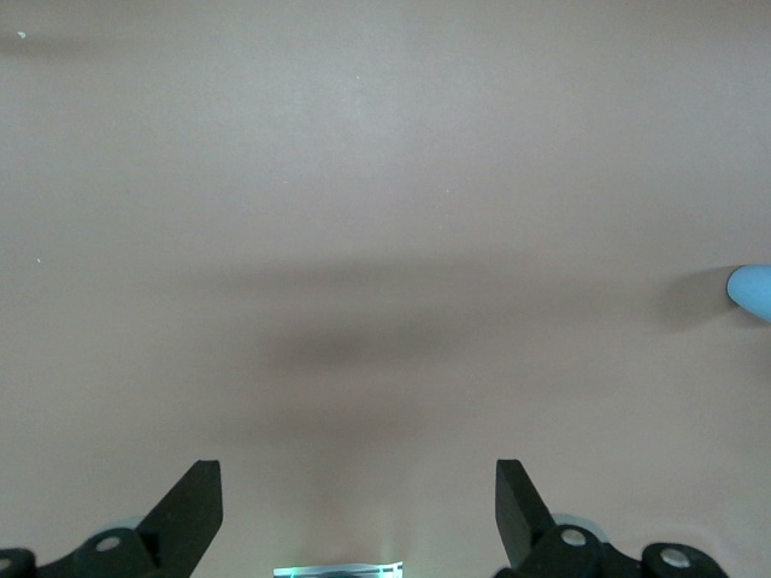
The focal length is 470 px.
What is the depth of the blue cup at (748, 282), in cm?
62.0
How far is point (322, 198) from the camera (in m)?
0.566
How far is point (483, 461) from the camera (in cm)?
68.5
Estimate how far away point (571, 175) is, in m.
0.577
